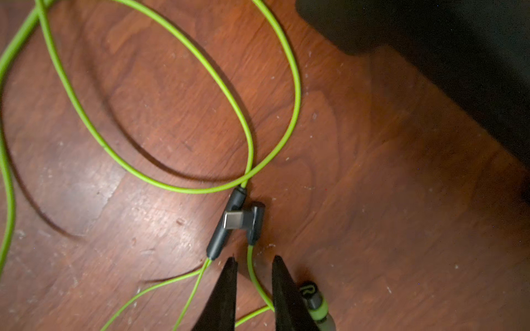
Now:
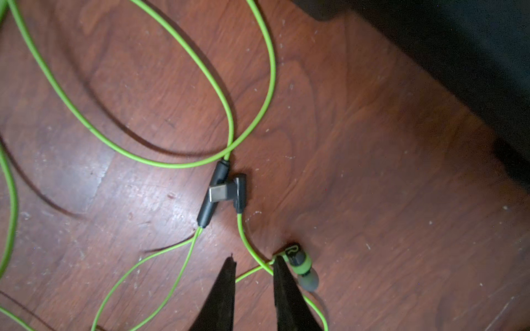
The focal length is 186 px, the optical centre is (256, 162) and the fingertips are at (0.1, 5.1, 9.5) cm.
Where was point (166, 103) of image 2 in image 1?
[185, 125]
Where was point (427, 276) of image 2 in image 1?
[453, 328]
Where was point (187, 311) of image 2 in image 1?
out of view
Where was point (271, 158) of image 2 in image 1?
[289, 188]
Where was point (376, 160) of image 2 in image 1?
[399, 197]
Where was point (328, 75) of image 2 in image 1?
[352, 107]
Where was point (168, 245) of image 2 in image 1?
[171, 276]
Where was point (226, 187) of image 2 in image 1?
[243, 215]
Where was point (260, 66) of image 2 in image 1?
[284, 94]
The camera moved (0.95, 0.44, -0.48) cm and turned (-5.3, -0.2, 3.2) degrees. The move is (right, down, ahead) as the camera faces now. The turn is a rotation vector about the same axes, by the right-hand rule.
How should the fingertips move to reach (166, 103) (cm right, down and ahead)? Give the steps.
Same point in image 1: (185, 125)
Lens distortion: small
Without the rotation = (185, 125) rotated by (5.3, 0.2, -3.2) degrees = (182, 111)
Shift in x = 182 - 166 = 16 px
Pixels from centre = 182 - 256 = -74 px
Depth = (focal length * move right - pixels from centre * move ahead) / shift = (186 * 0.95 - (-74) * (-0.48)) / 16 = (176.7 - 35.52) / 16 = 141.18 / 16 = 8.8 cm
Right of the camera ~ -4.3 cm
Down from the camera ~ -2.6 cm
From the fingertips = (right, down, depth) - fingertips = (-4.3, -2.6, 8.8) - (0.1, 5.1, 9.5) = (-4.4, -7.7, -0.7) cm
Is that point where the fingertips would close? no
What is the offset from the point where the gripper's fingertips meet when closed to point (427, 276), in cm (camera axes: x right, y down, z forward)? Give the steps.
Same point in image 1: (453, 328)
Lens distortion: small
Without the rotation = (453, 328) rotated by (5.3, 0.2, -3.2) degrees = (448, 290)
Shift in x = 448 - 427 = 21 px
Pixels from centre = 448 - 256 = 192 px
Depth = (focal length * move right - pixels from centre * move ahead) / shift = (186 * 0.95 - 192 * (-0.48)) / 21 = (176.7 - (-92.16)) / 21 = 268.86 / 21 = 12.8 cm
Right of the camera ~ 11.8 cm
Down from the camera ~ 7.4 cm
From the fingertips = (right, down, depth) - fingertips = (11.8, 7.4, 12.8) - (0.1, 5.1, 9.5) = (11.7, 2.3, 3.3) cm
Is that point where the fingertips would close? no
